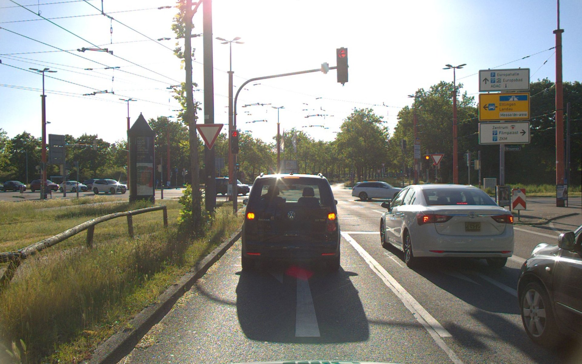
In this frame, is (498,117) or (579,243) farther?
(498,117)

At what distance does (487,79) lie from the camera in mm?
22402

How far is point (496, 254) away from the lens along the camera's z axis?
8095 millimetres

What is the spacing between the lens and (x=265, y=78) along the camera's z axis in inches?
697

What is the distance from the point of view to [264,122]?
3263 centimetres

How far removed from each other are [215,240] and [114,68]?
13.5 m

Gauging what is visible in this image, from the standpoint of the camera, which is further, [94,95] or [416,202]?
[94,95]

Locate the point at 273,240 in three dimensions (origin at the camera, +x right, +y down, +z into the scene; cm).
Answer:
(-36, 95, 799)

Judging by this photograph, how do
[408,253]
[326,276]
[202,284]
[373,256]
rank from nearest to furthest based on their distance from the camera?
[202,284], [326,276], [408,253], [373,256]

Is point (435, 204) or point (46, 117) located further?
point (46, 117)

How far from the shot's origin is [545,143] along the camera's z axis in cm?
6461

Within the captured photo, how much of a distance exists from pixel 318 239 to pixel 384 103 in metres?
28.0

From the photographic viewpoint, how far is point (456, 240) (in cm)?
811

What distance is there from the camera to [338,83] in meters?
17.1

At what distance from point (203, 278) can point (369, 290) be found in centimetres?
258

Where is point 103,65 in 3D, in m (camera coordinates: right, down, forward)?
(-8.19, -4.60, 20.84)

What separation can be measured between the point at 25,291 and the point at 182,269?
3.13 metres

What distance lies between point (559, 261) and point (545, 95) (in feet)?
225

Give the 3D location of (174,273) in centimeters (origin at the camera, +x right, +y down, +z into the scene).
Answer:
(-182, 135, 737)

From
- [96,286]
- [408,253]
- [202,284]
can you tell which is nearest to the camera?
[96,286]

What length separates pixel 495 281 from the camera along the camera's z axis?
7740 millimetres

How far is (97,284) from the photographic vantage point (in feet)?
19.8

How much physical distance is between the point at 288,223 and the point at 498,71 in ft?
58.9
